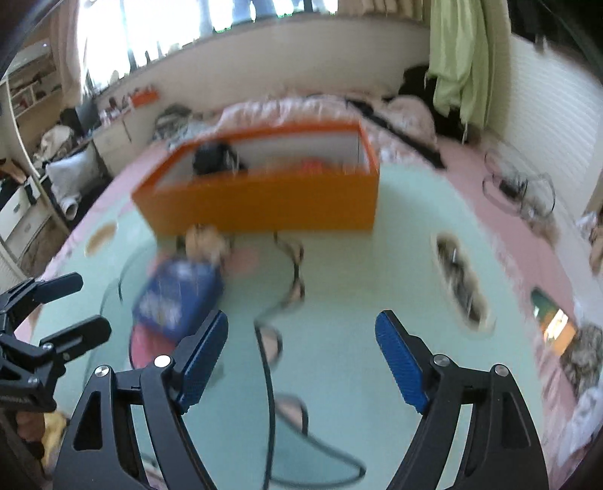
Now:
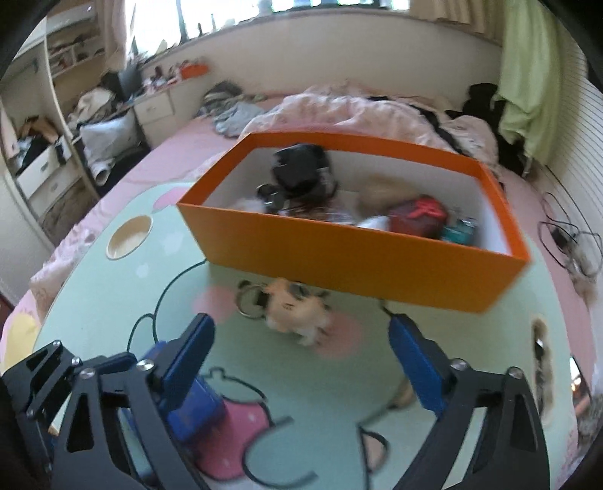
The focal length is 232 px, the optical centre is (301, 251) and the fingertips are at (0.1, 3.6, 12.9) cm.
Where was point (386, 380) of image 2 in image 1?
[277, 286]
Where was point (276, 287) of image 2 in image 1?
[189, 230]
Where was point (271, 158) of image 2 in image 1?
[193, 155]
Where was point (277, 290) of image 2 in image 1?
[191, 234]
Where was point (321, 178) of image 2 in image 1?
[224, 159]
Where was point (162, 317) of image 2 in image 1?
[125, 283]
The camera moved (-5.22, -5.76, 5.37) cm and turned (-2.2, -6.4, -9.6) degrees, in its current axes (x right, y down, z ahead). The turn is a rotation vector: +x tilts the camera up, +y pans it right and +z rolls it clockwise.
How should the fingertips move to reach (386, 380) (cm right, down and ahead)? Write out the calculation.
In image 1: (277, 286)
Lens distortion: too large to triangulate
Depth by eye: about 11.3 cm
Right of the camera: about 5.0 cm
Down from the camera: about 7.5 cm
Offset = (right, down, depth) - fingertips = (5.0, 7.5, 11.3) - (0.1, 3.6, 12.9) = (4.9, 3.9, -1.6) cm
Between the fingers? no
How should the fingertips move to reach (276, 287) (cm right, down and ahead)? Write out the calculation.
In image 1: (189, 230)
Lens distortion: small
With the camera's turn undone = (189, 230) rotated by (2.2, 6.4, 9.6) degrees = (224, 207)
Shift in y = 207 - 287 = -80 px
Pixels from centre = 207 - 251 = -44 px
Depth = (focal length * move down - pixels from centre * move ahead) / shift = (232 * (-5.76) - (-44) * 5.37) / (-80) = (-1336.32 - (-236.28)) / (-80) = -1100.04 / (-80) = 13.8 cm
Right of the camera = (x - centre x) * depth / focal length = (276 - 301) * 13.8 / 232 = -1.5 cm
Down from the camera = (y - centre y) * depth / focal length = (287 - 251) * 13.8 / 232 = 2.1 cm
Offset = (right, down, depth) - fingertips = (-1.5, 2.1, 13.8) - (0.1, 3.6, 12.9) = (-1.6, -1.5, 0.9) cm
Between the fingers? maybe
